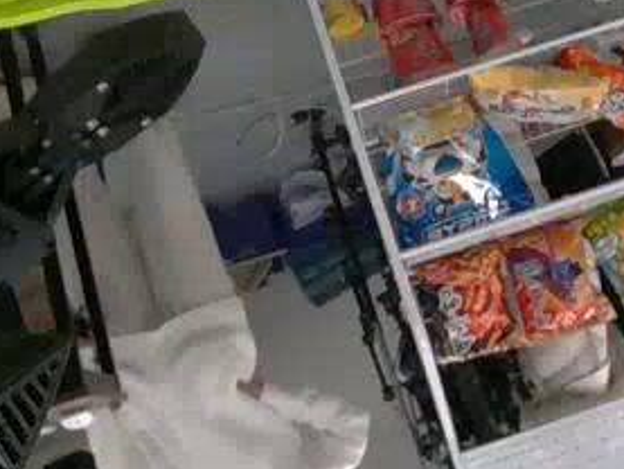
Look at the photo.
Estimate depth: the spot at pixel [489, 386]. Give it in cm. 329.8 cm
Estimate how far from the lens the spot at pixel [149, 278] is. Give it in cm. 234.0 cm
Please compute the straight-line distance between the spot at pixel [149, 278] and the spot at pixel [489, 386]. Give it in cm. 150.2 cm
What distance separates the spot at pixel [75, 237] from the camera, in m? 2.155 m
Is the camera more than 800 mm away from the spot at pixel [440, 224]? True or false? true
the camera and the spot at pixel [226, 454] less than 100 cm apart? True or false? false
